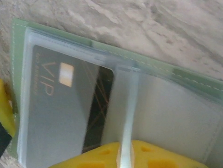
Checking: how far is the point at [219, 17] from the point at [13, 75]?
A) 2.9 inches
B) 5.3 inches
Answer: B
Pick the nearer of the point at [75, 112] and the point at [13, 75].
A) the point at [75, 112]
B) the point at [13, 75]
Answer: A
What depth does the camera see the point at [112, 29] at?
A) 1.9 inches
B) 3.6 inches
C) 7.1 inches
D) 13.7 inches
Answer: B
The point at [155, 84]: less than 5.3 inches from camera?
A) No
B) Yes
Answer: B
Please identify which of the point at [219, 17] and the point at [60, 60] is nearest the camera.
A) the point at [219, 17]
B) the point at [60, 60]
Answer: A
i need the depth for the point at [217, 141]
A) 3.0 inches
B) 2.0 inches
Answer: A
What is the Euclidean distance between the point at [75, 112] and the point at [217, 141]?
A) 1.4 inches
B) 4.5 inches
C) 3.0 inches
D) 2.0 inches
Answer: C
